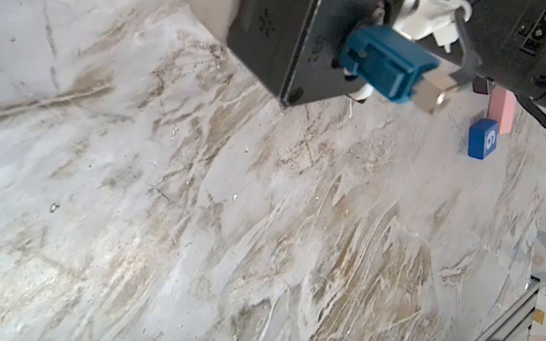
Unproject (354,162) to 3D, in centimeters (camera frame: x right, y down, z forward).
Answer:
(5.8, -0.7, 34.7)

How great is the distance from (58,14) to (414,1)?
0.453 ft

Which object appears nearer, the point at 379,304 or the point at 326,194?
the point at 326,194

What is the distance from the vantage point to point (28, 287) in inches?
7.95

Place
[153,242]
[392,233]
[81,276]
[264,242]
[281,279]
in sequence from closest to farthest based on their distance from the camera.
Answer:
[81,276] < [153,242] < [264,242] < [281,279] < [392,233]

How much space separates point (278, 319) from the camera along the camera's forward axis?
13.07 inches

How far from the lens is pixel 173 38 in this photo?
215 millimetres

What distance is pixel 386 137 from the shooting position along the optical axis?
0.368 metres

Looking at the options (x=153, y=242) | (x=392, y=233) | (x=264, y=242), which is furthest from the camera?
(x=392, y=233)

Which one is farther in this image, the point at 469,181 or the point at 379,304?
the point at 469,181

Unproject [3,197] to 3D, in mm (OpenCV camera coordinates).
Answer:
(-108, 9, 183)

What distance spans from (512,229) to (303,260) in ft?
1.350

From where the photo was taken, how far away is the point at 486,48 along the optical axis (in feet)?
0.527

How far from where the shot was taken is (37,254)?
0.200 meters

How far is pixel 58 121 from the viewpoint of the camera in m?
0.189

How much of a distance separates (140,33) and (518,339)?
76.4 centimetres

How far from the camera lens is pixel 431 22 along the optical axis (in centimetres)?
12.3

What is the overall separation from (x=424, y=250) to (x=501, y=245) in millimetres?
208

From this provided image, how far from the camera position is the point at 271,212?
0.978 ft

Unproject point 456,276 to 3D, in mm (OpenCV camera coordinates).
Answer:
(196, 104, 538)

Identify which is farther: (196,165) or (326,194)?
(326,194)

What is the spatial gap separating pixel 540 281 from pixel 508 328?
0.356 ft

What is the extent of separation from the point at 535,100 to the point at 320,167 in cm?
16.2
